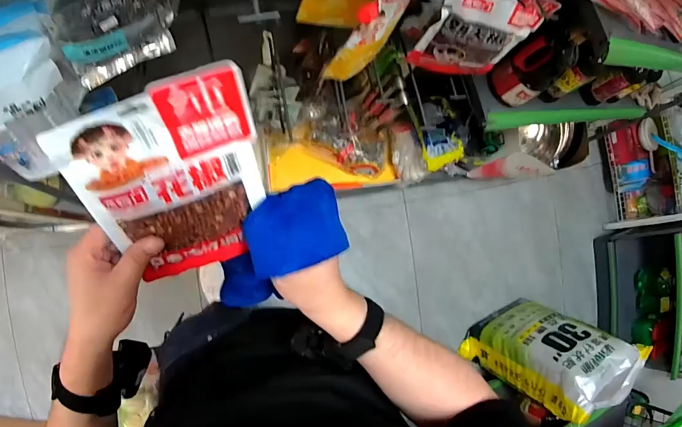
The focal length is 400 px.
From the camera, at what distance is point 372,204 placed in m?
1.44

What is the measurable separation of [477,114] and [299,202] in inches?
22.68

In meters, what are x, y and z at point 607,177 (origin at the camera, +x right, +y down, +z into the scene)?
(1.308, -0.123, 1.632)

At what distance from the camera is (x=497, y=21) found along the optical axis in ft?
1.67

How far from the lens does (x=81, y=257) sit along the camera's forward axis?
0.26 m

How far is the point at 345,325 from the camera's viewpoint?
367mm

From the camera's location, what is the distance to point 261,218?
0.31 meters

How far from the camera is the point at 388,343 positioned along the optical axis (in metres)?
0.37

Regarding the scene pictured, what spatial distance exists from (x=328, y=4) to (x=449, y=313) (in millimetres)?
1235

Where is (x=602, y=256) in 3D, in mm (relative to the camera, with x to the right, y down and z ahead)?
(1216, 232, 1557)

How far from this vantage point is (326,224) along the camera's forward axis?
332 mm

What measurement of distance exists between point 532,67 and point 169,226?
0.67 meters

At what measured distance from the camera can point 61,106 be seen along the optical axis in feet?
1.42

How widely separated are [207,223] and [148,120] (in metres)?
0.10

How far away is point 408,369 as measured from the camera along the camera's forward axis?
37.2 cm

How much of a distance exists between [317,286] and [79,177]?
21.5cm

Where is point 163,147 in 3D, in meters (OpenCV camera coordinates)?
(-0.115, -0.042, 0.242)
